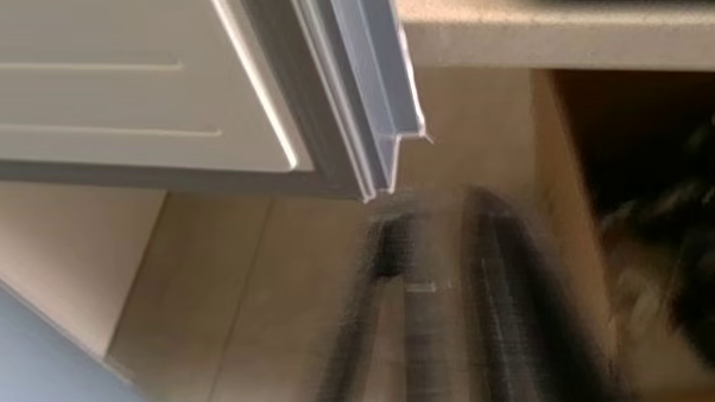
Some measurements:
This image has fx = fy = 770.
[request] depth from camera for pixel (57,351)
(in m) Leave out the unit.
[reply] 1.041
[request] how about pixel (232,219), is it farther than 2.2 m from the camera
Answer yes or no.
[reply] No.
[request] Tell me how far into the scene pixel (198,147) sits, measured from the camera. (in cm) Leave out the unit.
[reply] 47.2
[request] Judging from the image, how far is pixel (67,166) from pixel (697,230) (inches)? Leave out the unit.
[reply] 42.9
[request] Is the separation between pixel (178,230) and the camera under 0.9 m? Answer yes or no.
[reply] No.
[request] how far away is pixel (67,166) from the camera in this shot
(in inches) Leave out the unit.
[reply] 21.0
